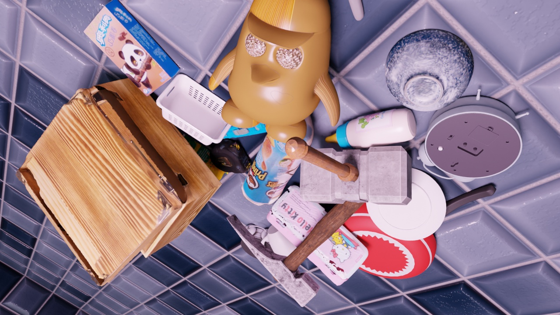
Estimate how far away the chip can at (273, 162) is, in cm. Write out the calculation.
Edge pixels: (308, 116), (260, 205)
Physical size across the line of sight ≈ 18.2 cm
Size in the image = √((308 - 260)² + (205 - 116)²) = 101 px
Focal length ≈ 400 px
Depth = focal length · physical size / size in the image = 400 · 18.2 / 101 = 72.1 cm
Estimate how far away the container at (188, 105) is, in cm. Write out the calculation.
Edge pixels: (164, 89), (227, 132)
Physical size across the line of sight ≈ 13.7 cm
Size in the image = √((227 - 164)² + (132 - 89)²) = 76 px
Depth = focal length · physical size / size in the image = 400 · 13.7 / 76 = 72.1 cm
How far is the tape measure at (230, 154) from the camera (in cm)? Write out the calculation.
Edge pixels: (210, 158), (250, 158)
Physical size across the line of sight ≈ 7.9 cm
Size in the image = 250 - 210 = 40 px
Depth = focal length · physical size / size in the image = 400 · 7.9 / 40 = 79.0 cm
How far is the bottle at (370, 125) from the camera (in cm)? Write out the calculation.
Edge pixels: (325, 138), (415, 122)
Physical size across the line of sight ≈ 14.4 cm
Size in the image = √((415 - 325)² + (138 - 122)²) = 91 px
Depth = focal length · physical size / size in the image = 400 · 14.4 / 91 = 63.3 cm
